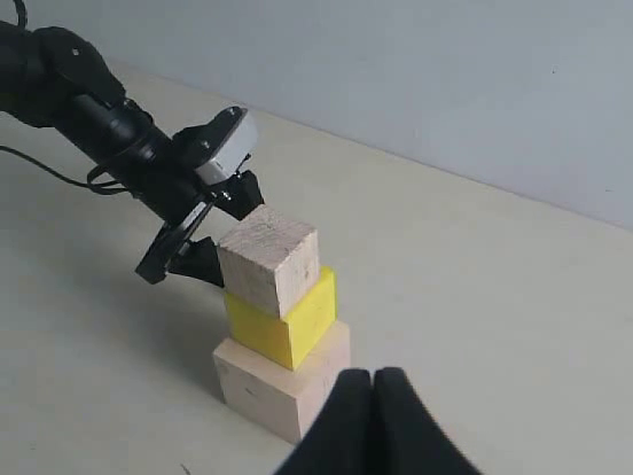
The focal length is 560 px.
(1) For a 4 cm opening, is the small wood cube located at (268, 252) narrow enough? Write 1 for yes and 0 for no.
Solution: 0
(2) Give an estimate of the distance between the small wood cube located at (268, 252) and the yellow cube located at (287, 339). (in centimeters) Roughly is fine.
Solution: 7 cm.
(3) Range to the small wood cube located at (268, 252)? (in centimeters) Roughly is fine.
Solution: 37 cm.
